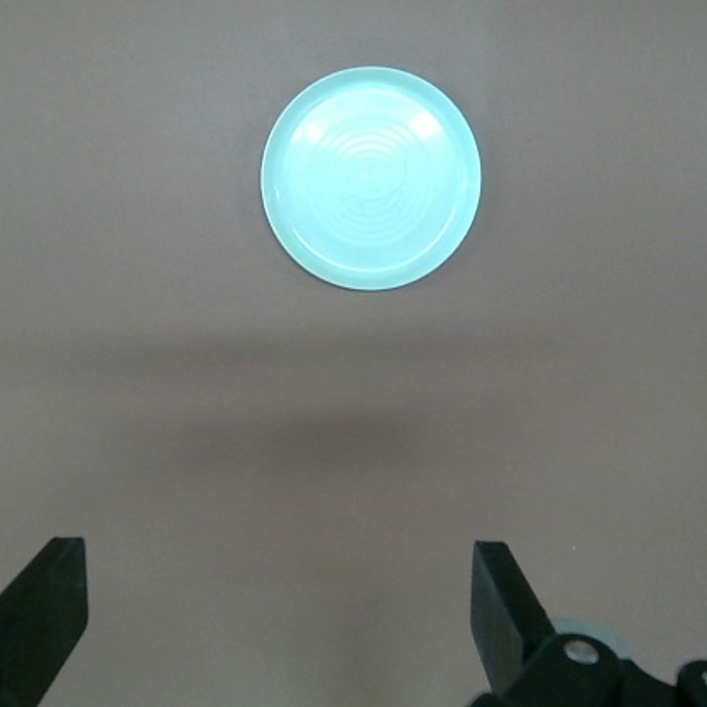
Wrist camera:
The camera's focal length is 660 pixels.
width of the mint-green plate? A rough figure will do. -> About 19 cm
